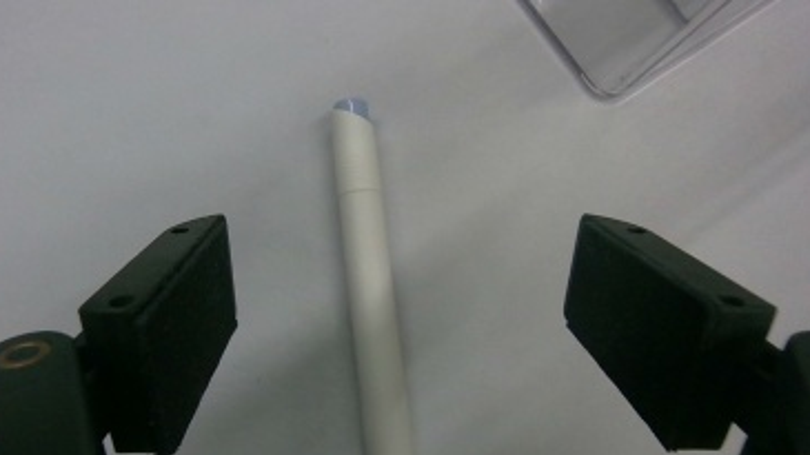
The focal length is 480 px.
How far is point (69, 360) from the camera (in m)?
0.07
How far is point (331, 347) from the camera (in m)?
0.14
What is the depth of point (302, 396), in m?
0.14
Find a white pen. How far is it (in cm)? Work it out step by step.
Location: (387, 431)
Endpoints: (351, 318), (395, 313)
Span in pixels = sqrt((395 - 351)**2 + (318 - 313)**2) = 44 px
Physical span ~ 1.2 cm
Distance = focal length * physical span / span in pixels = 480 * 1.2 / 44 = 13.1 cm
